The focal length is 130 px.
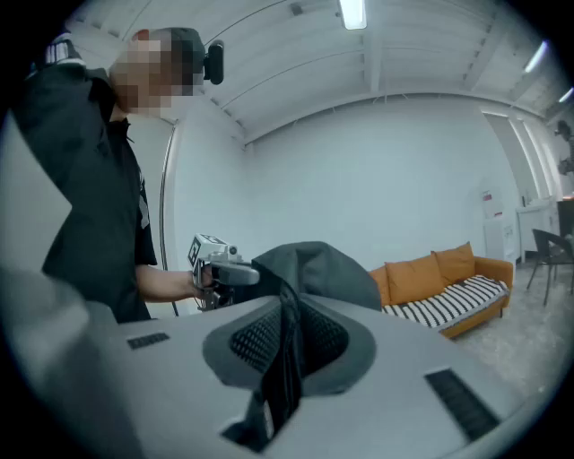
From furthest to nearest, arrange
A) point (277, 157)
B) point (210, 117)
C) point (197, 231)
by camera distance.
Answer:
point (277, 157) → point (210, 117) → point (197, 231)

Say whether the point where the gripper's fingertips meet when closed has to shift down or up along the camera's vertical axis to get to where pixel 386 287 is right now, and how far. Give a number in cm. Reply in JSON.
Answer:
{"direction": "down", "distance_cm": 47.1}

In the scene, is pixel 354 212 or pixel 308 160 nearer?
pixel 354 212

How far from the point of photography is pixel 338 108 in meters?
1.305

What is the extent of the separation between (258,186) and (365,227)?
4.245ft

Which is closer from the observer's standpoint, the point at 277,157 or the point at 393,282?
the point at 393,282

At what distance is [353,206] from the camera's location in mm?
1244

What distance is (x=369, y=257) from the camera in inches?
46.19

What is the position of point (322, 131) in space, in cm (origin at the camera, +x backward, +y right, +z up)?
(-137.5, 37.9, 112.7)

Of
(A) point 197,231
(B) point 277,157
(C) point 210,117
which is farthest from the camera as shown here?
(B) point 277,157

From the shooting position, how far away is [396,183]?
109.4 centimetres

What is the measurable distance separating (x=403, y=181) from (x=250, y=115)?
1.859 metres

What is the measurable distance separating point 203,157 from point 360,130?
5.378ft

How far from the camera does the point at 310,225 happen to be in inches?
54.48

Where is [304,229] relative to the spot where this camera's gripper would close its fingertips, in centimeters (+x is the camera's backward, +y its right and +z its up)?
(-129.8, 15.7, 3.3)

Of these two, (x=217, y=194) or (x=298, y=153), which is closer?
(x=217, y=194)

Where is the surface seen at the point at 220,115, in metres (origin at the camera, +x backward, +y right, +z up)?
(-1.134, -0.767, 1.230)

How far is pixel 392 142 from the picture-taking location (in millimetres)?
1102

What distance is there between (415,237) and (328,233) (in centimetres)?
86.5

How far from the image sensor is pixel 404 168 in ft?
3.491

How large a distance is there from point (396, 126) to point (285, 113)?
51.53 inches

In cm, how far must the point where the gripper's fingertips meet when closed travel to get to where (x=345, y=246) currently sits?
128.1

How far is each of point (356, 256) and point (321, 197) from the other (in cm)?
68.7

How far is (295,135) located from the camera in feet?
4.884

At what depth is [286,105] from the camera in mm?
1288

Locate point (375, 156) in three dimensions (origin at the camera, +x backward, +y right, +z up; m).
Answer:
(-1.172, 0.881, 0.732)

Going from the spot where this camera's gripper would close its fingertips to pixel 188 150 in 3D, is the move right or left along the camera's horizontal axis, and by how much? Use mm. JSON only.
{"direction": "left", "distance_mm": 830}
